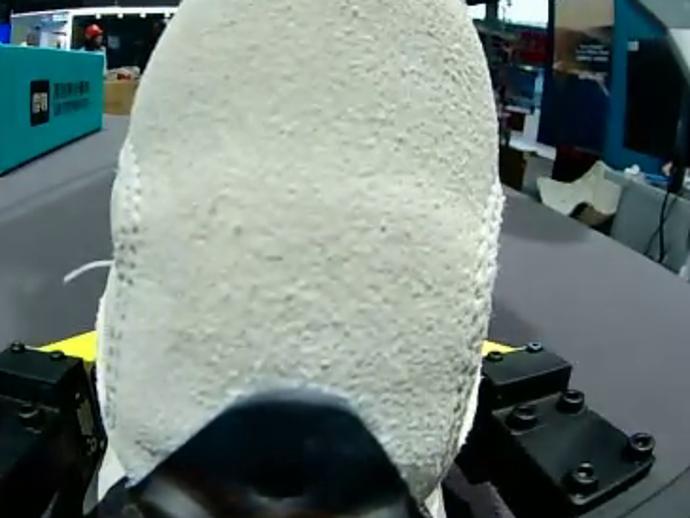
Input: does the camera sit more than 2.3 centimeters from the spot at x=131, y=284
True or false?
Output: True
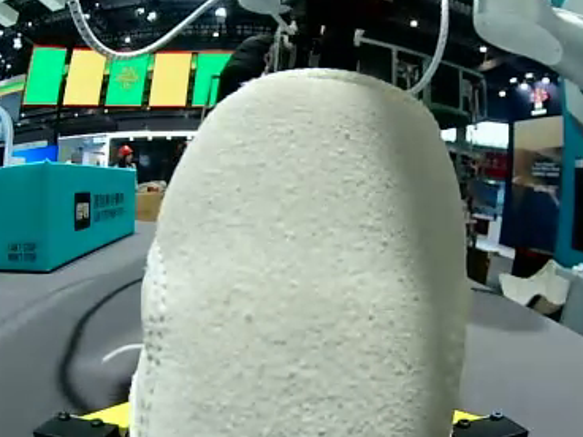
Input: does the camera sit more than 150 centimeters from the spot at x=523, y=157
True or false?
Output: True
